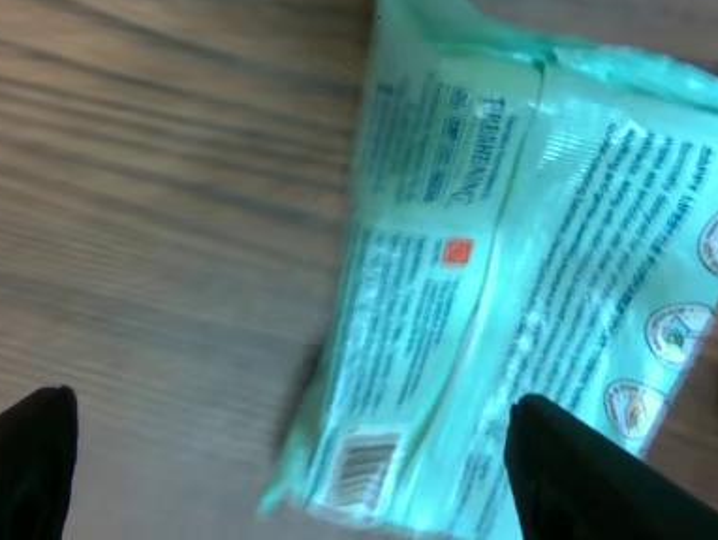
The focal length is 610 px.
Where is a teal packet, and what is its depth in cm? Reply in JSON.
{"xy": [572, 164], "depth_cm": 10.2}
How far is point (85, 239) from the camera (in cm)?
14.9
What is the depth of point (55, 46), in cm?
13.7
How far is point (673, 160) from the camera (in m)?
0.099
